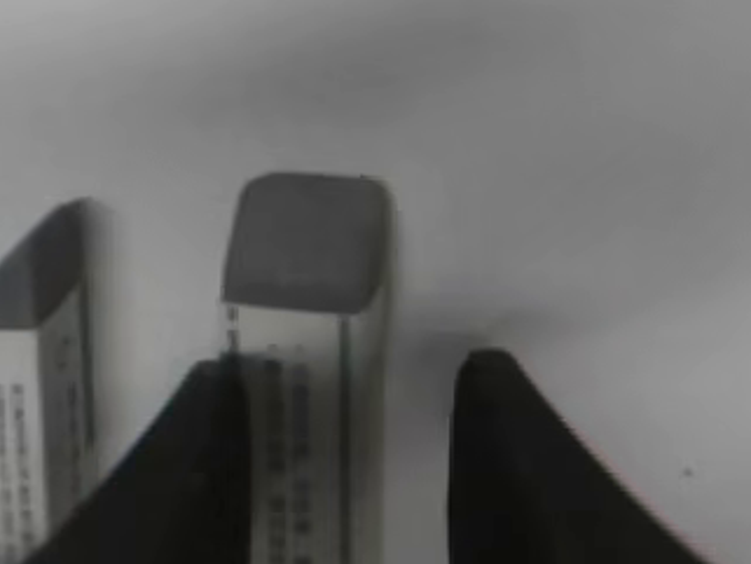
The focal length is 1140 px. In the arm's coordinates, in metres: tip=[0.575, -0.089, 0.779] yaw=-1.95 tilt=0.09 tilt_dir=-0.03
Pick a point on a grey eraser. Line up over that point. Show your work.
Grey eraser: at (307, 462)
Spot straight below the gripper: (353, 445)
Offset right in the image ≈ -0.005 m
Offset up in the image ≈ -0.002 m
Image right, in the arm's axes = (cos(yaw), sin(yaw)) = (cos(-1.95), sin(-1.95)) = (-0.370, -0.929)
Image up, in the arm's axes = (-sin(yaw), cos(yaw)) = (0.929, -0.370)
Move = offset right × image right + offset up × image up = -0.005 × (-0.370, -0.929) + (-0.002) × (0.929, -0.370) = (0.000, 0.005) m
Target = tip + move = (0.575, -0.089) + (0.000, 0.005) = (0.575, -0.084) m
Distance to move = √(0.000² + 0.005²) = 0.005 m
Lined up already (within 0.02 m)? 0.005 < 0.02, so yes
